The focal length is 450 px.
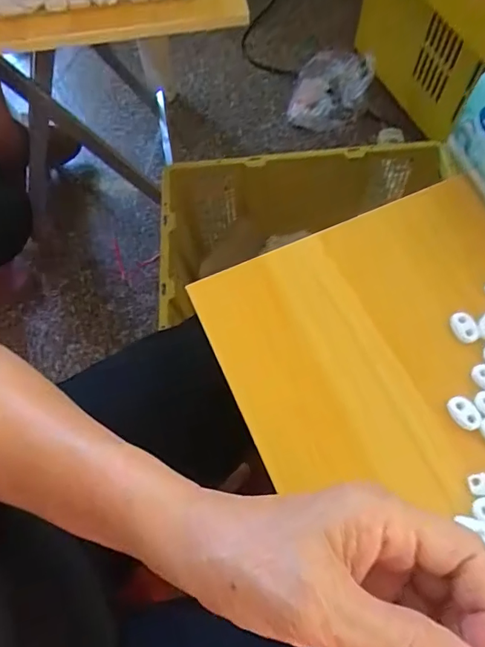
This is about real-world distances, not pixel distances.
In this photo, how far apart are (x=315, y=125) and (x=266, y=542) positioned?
3.291ft

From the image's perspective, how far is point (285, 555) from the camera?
6.86 inches

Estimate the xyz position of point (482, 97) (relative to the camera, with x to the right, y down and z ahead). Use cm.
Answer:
(17.2, -16.2, 32.6)

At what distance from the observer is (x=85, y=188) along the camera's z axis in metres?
1.009

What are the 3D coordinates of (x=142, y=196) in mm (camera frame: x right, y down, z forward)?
(-215, -274, 979)

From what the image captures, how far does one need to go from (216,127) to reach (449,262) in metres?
0.880

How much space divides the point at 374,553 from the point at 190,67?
1204 mm

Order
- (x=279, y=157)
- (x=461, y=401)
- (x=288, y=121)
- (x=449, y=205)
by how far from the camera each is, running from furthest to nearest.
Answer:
(x=288, y=121) > (x=279, y=157) > (x=449, y=205) > (x=461, y=401)

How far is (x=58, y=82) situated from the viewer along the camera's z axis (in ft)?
3.569

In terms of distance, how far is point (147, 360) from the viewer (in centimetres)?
48.1

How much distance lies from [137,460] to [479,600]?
0.515ft

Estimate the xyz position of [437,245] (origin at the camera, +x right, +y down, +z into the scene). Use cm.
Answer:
(16.1, -6.5, 37.6)

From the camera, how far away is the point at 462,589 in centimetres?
17.3

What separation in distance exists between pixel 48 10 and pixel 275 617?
1.835 feet

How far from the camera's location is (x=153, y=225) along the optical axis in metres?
0.963

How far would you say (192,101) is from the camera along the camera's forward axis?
3.694 feet

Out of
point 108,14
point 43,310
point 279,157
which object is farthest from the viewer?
point 43,310

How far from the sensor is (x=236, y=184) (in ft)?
2.524

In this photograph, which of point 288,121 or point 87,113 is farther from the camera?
point 87,113

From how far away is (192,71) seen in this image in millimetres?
1132

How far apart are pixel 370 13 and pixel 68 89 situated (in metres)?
0.767

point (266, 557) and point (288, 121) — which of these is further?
point (288, 121)

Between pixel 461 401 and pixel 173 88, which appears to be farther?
pixel 173 88
